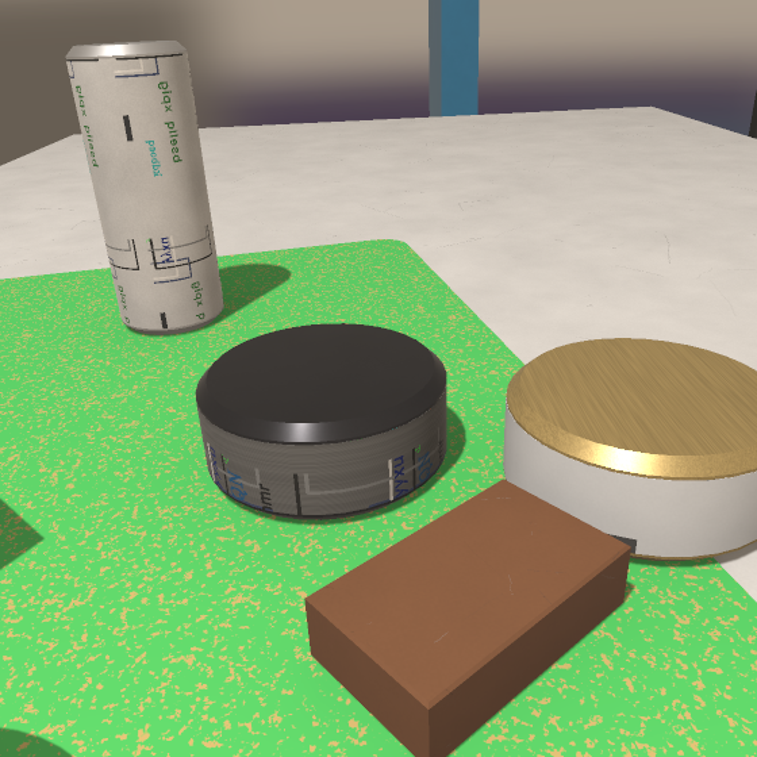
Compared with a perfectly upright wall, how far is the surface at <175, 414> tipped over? 90°
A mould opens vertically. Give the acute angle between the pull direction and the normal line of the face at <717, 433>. 0°
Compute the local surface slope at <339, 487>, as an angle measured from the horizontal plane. 90°
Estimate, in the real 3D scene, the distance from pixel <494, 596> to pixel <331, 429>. 2.8 in
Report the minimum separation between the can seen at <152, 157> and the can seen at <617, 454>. 7.3 in
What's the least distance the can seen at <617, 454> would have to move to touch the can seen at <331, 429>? 0.8 in
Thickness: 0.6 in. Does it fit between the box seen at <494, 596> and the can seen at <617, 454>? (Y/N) N
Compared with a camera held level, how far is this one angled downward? 26°
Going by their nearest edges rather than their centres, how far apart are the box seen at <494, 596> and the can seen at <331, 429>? 1.1 in
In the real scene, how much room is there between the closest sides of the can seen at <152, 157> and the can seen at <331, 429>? 3.9 in
